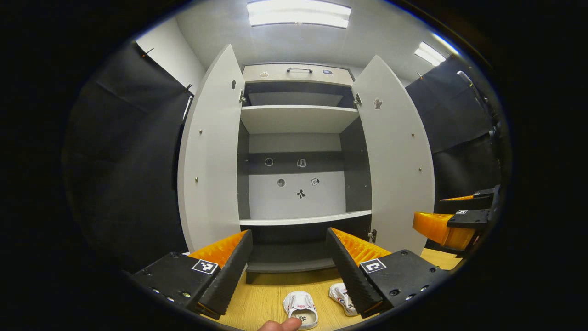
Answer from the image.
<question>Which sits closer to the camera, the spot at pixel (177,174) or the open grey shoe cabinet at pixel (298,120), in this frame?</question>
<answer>The open grey shoe cabinet at pixel (298,120).</answer>
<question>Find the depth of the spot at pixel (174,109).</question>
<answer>Approximately 67.9 centimetres.</answer>
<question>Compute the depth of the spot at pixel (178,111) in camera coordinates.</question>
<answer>Approximately 72.3 centimetres.</answer>
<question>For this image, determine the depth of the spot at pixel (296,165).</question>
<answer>Approximately 69.1 centimetres.</answer>
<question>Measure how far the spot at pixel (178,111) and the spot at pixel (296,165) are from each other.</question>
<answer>Approximately 93.1 centimetres.</answer>
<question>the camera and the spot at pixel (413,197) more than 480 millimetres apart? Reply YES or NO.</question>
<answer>NO.</answer>
